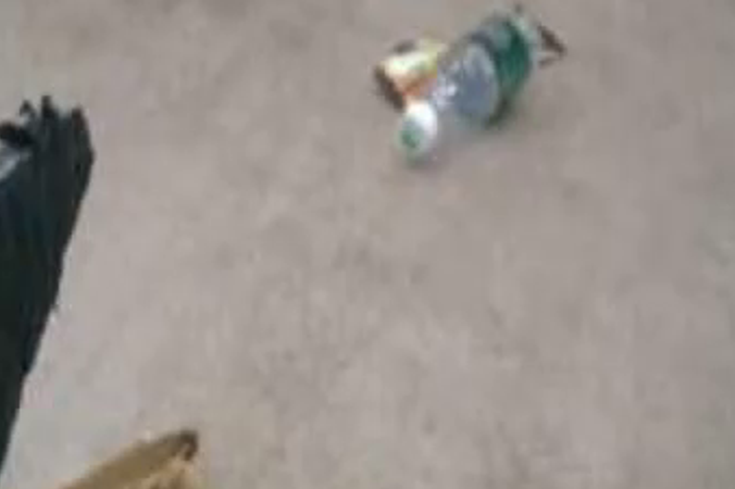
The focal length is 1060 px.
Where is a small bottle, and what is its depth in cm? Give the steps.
Position in the image: (490, 64)
Opposite edges: (405, 152), (534, 23)
Size in pixels = √((534 - 405)² + (152 - 23)²) = 182 px
Physical size ≈ 16.8 cm
Distance from the camera = focal length · physical size / size in pixels = 1060 · 16.8 / 182 = 97.8 cm
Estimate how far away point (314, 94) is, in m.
0.986
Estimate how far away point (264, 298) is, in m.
0.762
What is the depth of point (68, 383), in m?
0.678
